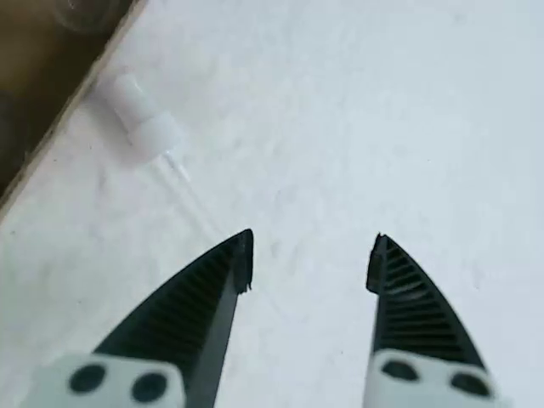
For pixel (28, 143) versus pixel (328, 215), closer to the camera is pixel (28, 143).
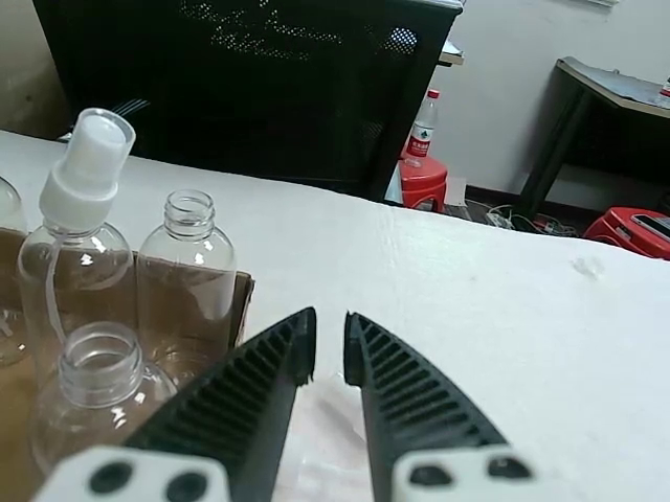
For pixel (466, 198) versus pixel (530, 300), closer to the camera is pixel (530, 300).
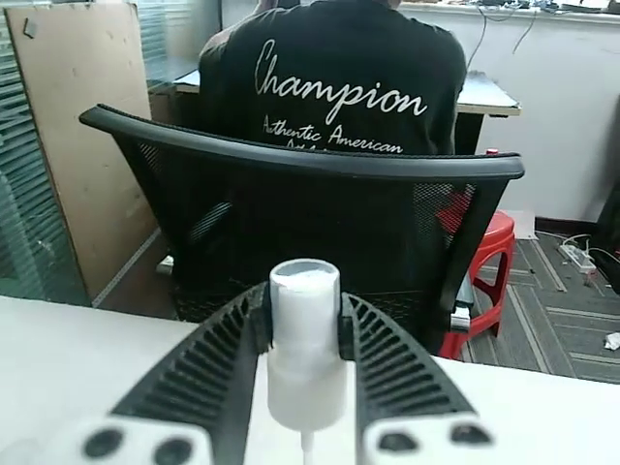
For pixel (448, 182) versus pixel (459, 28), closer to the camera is pixel (448, 182).
